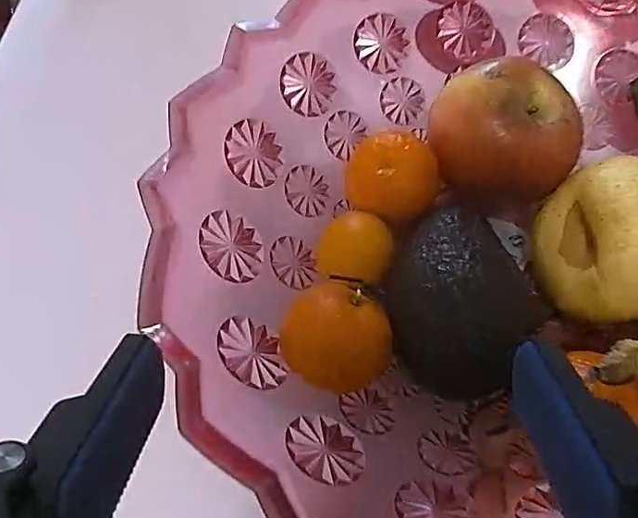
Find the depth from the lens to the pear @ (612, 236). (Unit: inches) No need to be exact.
7 in.
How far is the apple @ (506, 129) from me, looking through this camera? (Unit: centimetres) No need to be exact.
21 cm.
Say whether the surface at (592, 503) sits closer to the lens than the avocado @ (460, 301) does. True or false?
True.
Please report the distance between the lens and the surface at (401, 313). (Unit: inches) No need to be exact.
8 in.
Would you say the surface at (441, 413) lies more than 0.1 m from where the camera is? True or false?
True.
